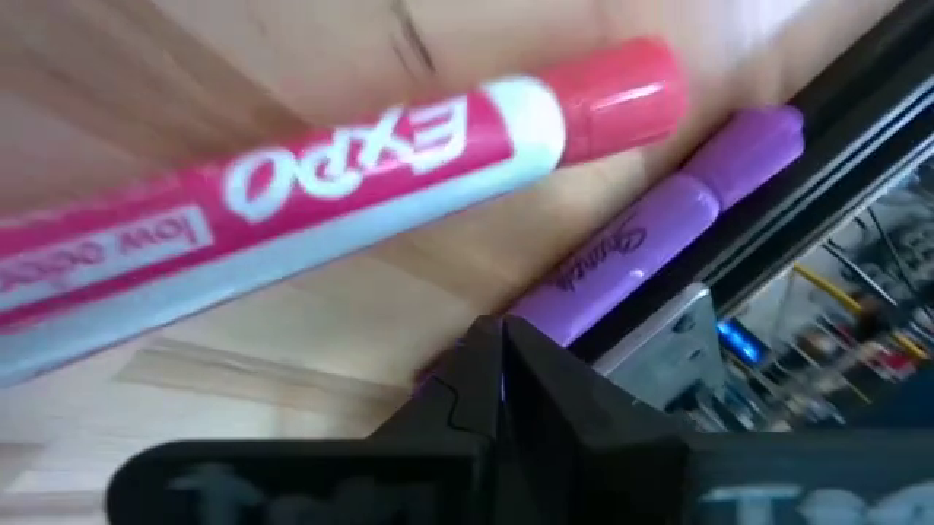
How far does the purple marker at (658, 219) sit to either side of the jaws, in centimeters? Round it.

Right 4 centimeters.

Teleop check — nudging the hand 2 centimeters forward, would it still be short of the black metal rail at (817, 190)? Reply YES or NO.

YES.

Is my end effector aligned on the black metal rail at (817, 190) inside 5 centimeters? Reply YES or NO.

NO.

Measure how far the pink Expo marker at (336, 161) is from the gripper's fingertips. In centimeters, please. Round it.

Approximately 6 centimeters.

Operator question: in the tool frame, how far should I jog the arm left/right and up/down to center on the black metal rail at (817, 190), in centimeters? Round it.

Right 8 centimeters / up 3 centimeters.

